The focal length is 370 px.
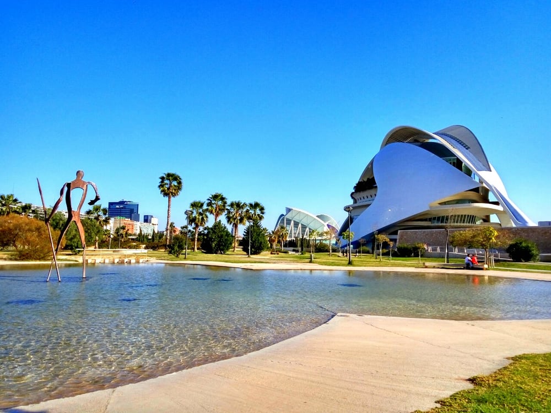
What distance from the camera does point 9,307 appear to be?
9.45m

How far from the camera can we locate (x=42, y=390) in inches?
176

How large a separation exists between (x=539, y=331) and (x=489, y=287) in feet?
32.1

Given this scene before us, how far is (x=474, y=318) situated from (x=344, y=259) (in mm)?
29319

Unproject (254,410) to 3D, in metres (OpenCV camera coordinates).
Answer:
(-0.19, 1.89, 3.47)

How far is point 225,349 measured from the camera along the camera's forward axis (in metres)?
6.27

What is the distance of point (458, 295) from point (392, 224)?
4580 cm

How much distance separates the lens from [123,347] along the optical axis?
6270mm

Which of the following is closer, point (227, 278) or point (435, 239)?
point (227, 278)

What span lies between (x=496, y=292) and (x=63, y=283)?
1675 cm

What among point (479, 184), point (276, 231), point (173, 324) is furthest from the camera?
point (276, 231)

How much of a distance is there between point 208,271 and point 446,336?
1729 centimetres

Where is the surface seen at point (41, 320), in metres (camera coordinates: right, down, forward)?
(-5.10, 2.48, 8.13)

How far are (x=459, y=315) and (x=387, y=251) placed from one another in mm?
40828

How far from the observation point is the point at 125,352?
6.00 m

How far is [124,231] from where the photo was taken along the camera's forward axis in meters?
76.7

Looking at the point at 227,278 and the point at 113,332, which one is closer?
the point at 113,332

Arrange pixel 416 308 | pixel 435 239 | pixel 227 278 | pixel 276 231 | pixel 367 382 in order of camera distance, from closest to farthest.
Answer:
1. pixel 367 382
2. pixel 416 308
3. pixel 227 278
4. pixel 435 239
5. pixel 276 231

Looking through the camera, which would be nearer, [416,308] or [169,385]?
[169,385]

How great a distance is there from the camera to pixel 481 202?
5666 cm

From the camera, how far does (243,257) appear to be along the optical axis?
3938 centimetres

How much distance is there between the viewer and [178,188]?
172 feet

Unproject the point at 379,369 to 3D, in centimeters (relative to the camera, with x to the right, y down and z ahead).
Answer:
(132, 206, 471)
